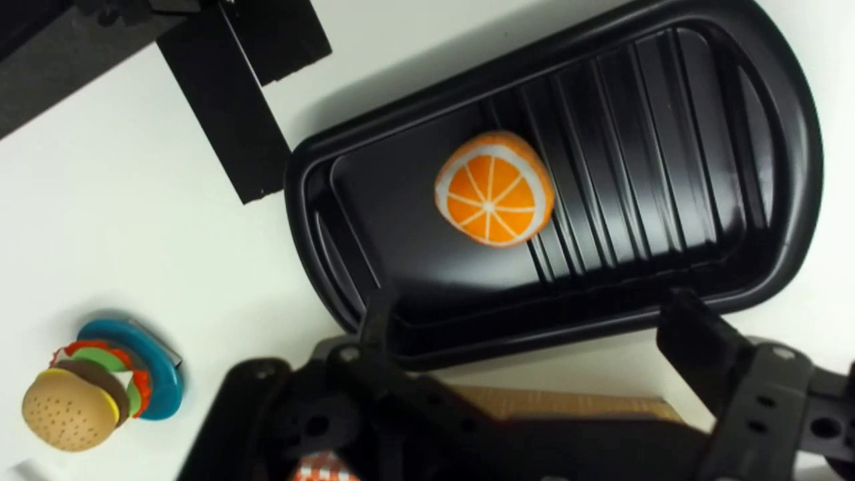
To shove the black ribbed tray at (657, 102) toward the middle of the image, which side of it do you press on, left or right?
Right
In the picture, is moving to the black ribbed tray at (657, 102) from the centre a move towards or away from the right edge?
Towards
